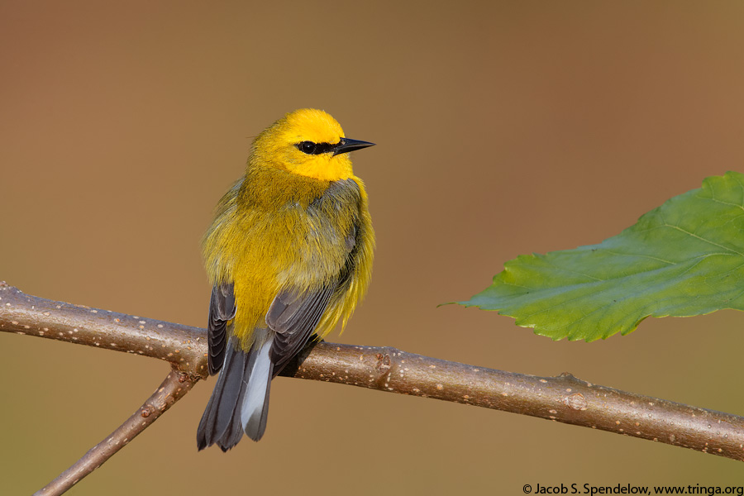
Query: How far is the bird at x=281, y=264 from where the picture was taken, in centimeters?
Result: 31.3 centimeters from the camera.
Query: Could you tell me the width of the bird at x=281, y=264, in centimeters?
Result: About 5.3 centimeters.
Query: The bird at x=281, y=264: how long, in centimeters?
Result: I'd say 10.8 centimeters.
